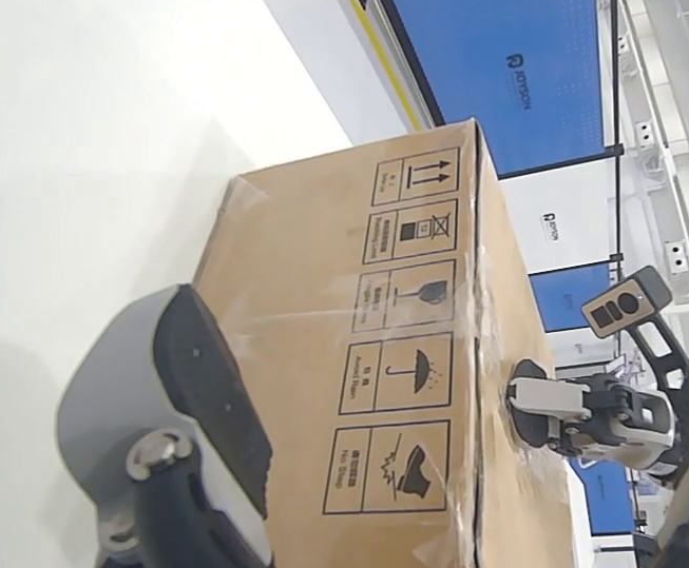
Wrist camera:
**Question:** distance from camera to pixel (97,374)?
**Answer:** 3.8in

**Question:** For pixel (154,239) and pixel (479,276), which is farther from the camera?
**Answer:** pixel (154,239)

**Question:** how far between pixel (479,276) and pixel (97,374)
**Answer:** 6.5in

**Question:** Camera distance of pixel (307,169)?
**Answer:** 12.2in

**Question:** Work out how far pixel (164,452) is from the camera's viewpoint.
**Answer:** 3.3in

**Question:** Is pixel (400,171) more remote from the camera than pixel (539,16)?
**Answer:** no

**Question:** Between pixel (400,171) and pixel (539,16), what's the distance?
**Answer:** 98.1in

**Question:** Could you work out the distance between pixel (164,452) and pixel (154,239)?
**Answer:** 8.5in

